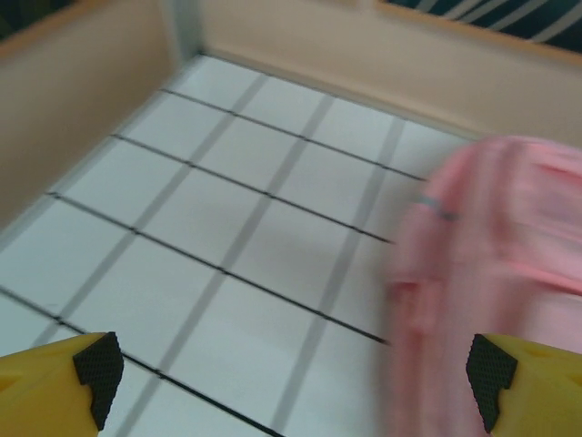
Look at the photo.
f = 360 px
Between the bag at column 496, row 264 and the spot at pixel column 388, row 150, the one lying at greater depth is the spot at pixel column 388, row 150.
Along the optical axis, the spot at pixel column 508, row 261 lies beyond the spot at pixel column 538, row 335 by 4 cm.
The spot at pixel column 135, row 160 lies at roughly 41 cm from the camera.
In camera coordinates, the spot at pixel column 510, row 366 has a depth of 8 cm.
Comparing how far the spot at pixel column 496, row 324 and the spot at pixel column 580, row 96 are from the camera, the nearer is the spot at pixel column 496, row 324.
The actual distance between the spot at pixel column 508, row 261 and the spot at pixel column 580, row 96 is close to 29 cm.
